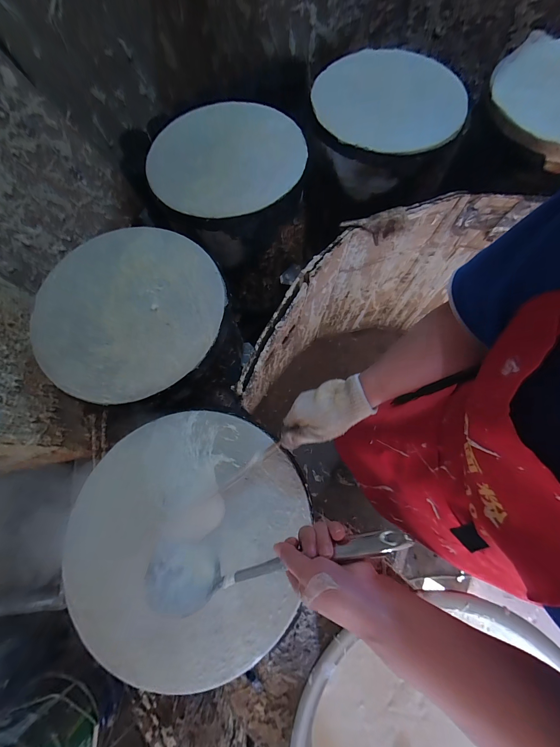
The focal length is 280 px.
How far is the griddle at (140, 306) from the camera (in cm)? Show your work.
Edge pixels: (31, 313), (224, 313)
True size ≈ 37.6 cm
Size in the image = 224 - 31 = 193 px
Depth = focal length · true size / size in the image = 280 · 37.6 / 193 = 54.5 cm
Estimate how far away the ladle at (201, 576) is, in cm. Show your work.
Edge pixels: (151, 561), (412, 544)
True size ≈ 30.9 cm
Size in the image = √((412 - 151)² + (561 - 544)²) = 262 px
Depth = focal length · true size / size in the image = 280 · 30.9 / 262 = 33.0 cm
